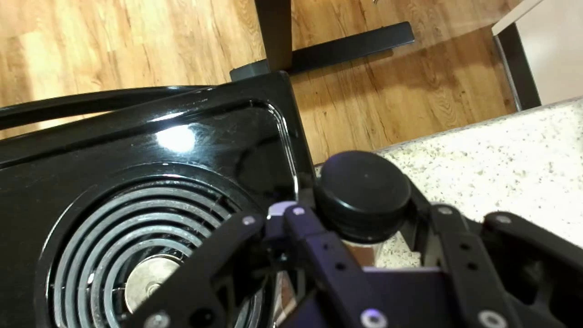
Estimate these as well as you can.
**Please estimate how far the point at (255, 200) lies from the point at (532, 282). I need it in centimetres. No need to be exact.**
roughly 23 cm

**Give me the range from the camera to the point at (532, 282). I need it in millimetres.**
117 mm or so.

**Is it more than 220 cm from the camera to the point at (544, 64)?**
no

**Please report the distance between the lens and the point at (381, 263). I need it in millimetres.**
365 mm, roughly.

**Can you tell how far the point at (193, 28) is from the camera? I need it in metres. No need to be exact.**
1.23 m from the camera.

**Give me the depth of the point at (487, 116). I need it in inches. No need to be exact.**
48 in or so.

